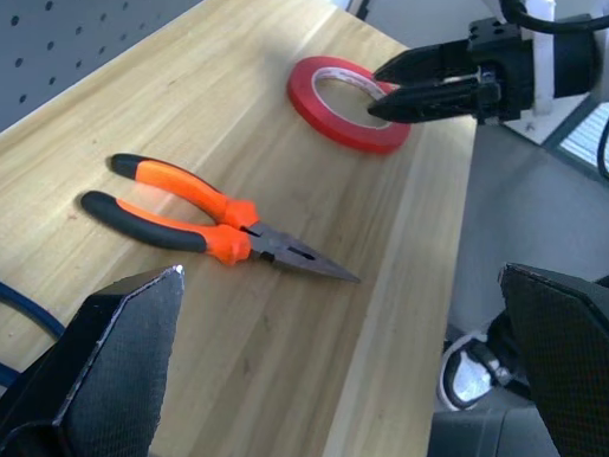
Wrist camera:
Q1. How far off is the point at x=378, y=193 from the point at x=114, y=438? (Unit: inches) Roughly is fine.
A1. About 12 in.

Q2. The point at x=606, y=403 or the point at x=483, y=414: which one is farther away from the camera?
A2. Probably the point at x=483, y=414.

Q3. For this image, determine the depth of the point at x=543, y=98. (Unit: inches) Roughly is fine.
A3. I'd say 12 in.

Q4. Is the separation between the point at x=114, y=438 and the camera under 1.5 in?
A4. no

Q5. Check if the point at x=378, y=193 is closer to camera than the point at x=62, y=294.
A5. no

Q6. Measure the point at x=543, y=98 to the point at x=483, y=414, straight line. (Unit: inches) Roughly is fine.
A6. About 10 in apart.

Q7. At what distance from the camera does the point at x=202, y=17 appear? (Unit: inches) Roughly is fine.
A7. Roughly 16 in.

